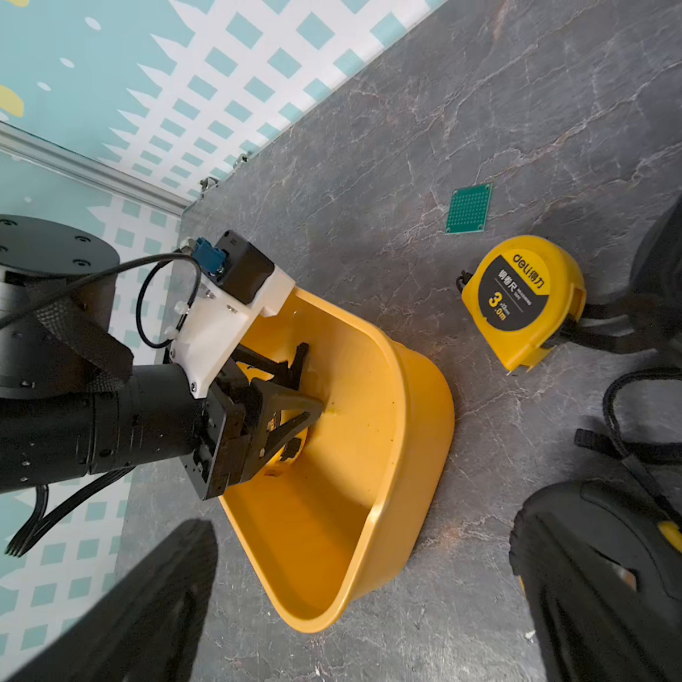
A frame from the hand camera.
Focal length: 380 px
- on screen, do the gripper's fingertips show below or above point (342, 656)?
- above
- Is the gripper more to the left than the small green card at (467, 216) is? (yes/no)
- yes
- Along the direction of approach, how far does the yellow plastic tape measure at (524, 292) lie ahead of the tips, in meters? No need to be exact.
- about 0.12 m
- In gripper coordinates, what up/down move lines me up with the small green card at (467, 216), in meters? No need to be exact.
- 0.04 m up
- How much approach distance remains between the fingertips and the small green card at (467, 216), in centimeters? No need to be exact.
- about 20 cm
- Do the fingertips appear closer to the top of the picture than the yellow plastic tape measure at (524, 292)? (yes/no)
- no
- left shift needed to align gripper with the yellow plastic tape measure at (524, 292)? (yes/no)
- no
